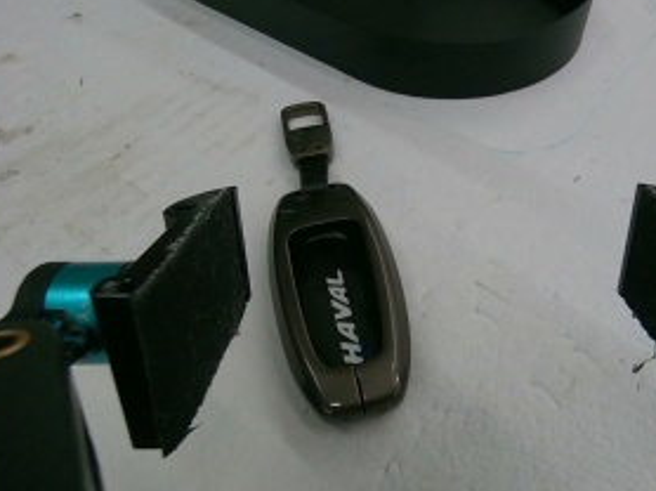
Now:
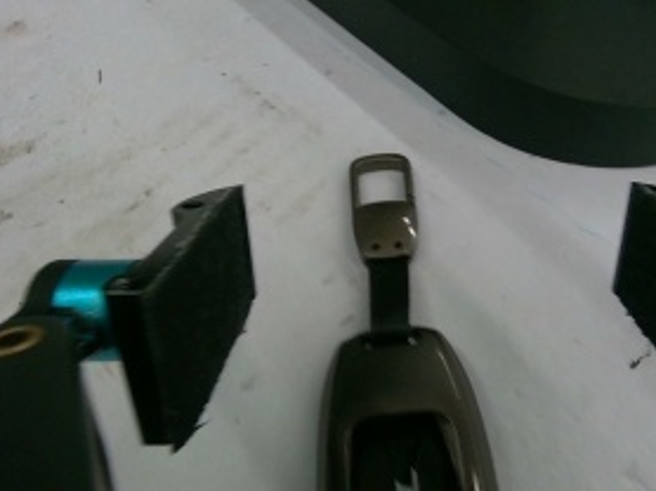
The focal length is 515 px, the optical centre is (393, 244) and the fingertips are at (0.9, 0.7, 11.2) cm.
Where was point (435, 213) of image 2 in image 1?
[345, 136]
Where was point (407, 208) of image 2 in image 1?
[324, 129]
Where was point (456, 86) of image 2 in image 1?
[354, 57]
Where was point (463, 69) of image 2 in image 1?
[356, 40]
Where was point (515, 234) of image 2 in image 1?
[405, 142]
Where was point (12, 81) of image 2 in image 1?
[9, 91]
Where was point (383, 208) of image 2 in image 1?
[307, 131]
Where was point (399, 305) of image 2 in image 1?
[320, 176]
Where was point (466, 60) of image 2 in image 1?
[356, 32]
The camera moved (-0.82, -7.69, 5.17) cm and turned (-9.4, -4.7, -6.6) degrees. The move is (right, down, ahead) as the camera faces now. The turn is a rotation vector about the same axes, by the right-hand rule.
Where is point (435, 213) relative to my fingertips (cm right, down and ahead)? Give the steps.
Match in image 1: (345, 136)
Lens distortion: small
Corrected for the turn = (345, 136) rotated by (9.4, 4.7, 6.6) degrees = (404, 42)
Shift in y = 42 - 213 = -171 px
Pixels from centre = 42 - 244 = -202 px
Depth = (focal length * move down - pixels from centre * move ahead) / shift = (515 * (-7.69) - (-202) * 5.17) / (-171) = (-3960.35 - (-1044.34)) / (-171) = -2916.01 / (-171) = 17.1 cm
Right of the camera = (x - centre x) * depth / focal length = (435 - 393) * 17.1 / 515 = 1.4 cm
Down from the camera = (y - centre y) * depth / focal length = (213 - 244) * 17.1 / 515 = -1.0 cm
Offset = (right, down, depth) - fingertips = (1.4, -1.0, 17.1) - (0.9, 0.7, 11.2) = (0.5, -1.7, 5.9) cm
Between the fingers? no
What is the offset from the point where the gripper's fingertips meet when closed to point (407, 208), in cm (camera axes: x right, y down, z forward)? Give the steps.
Match in image 1: (324, 129)
Lens distortion: small
Corrected for the turn = (324, 129) rotated by (9.4, 4.7, 6.6) degrees = (383, 32)
Shift in y = 32 - 208 = -176 px
Pixels from centre = 32 - 244 = -212 px
Depth = (focal length * move down - pixels from centre * move ahead) / shift = (515 * (-7.69) - (-212) * 5.17) / (-176) = (-3960.35 - (-1096.04)) / (-176) = -2864.31 / (-176) = 16.3 cm
Right of the camera = (x - centre x) * depth / focal length = (407 - 393) * 16.3 / 515 = 0.4 cm
Down from the camera = (y - centre y) * depth / focal length = (208 - 244) * 16.3 / 515 = -1.1 cm
Offset = (right, down, depth) - fingertips = (0.4, -1.1, 16.3) - (0.9, 0.7, 11.2) = (-0.5, -1.8, 5.1) cm
Between the fingers? no
